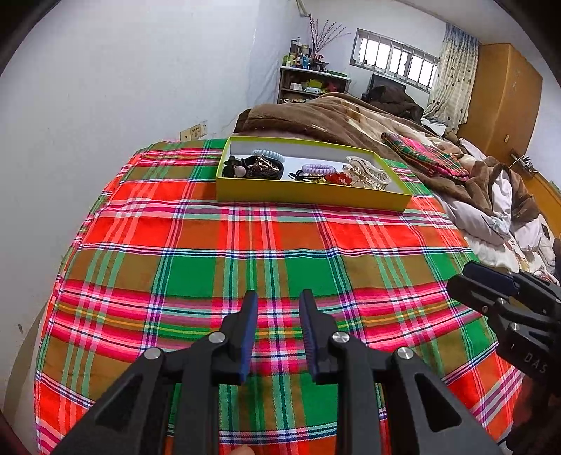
the plaid cloth @ column 196, row 270 range from camera = 185 mm
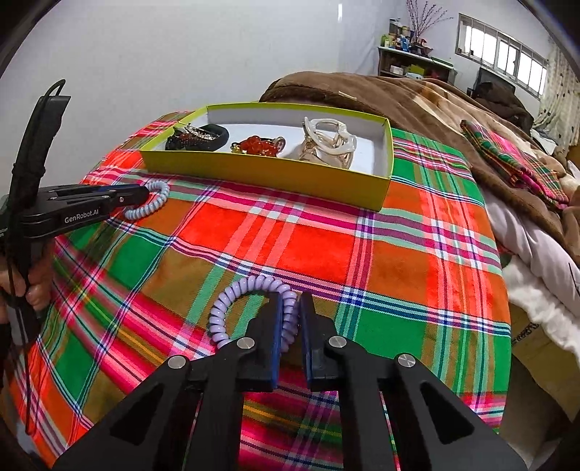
point column 357, row 199 range from camera = 169 mm
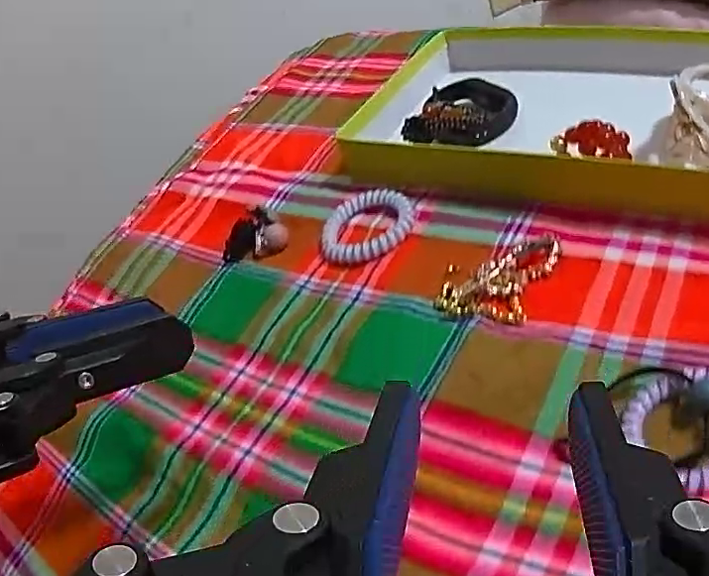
point column 43, row 121 range from camera = 869 mm
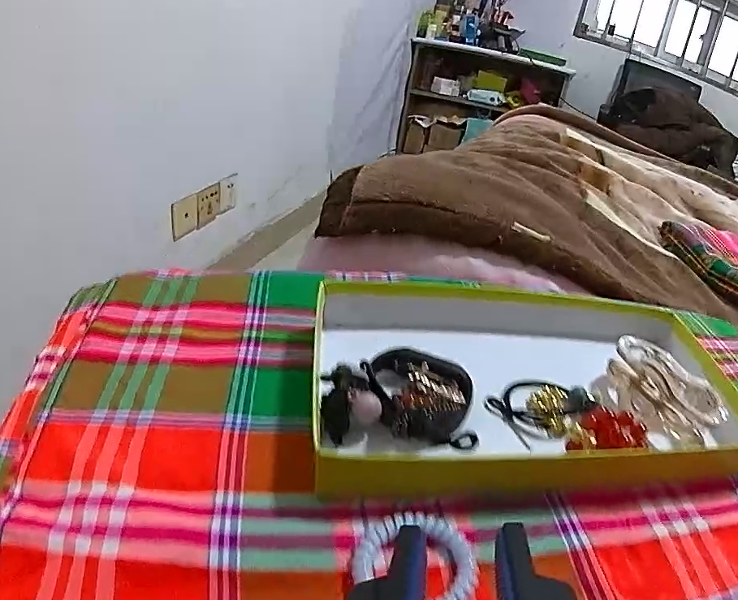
the beaded clip @ column 412, row 395 range from camera = 244 mm
